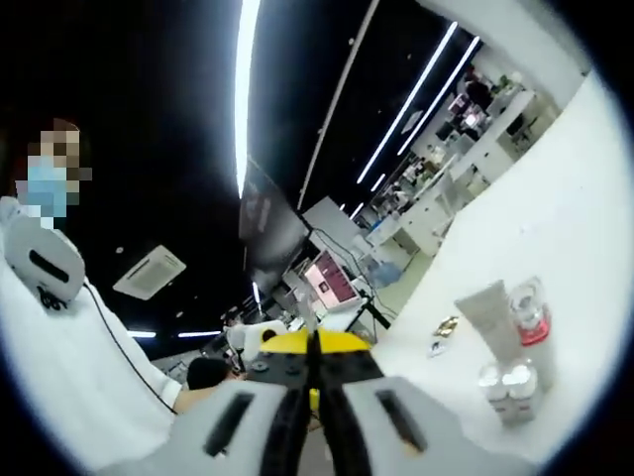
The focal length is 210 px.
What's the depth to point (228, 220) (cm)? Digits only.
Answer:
322.1
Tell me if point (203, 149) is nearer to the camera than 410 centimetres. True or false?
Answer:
true
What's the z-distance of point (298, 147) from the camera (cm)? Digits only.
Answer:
311.9
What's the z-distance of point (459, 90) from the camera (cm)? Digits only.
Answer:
316.6
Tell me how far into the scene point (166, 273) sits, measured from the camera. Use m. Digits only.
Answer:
2.397
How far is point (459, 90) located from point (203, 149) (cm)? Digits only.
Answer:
555.8
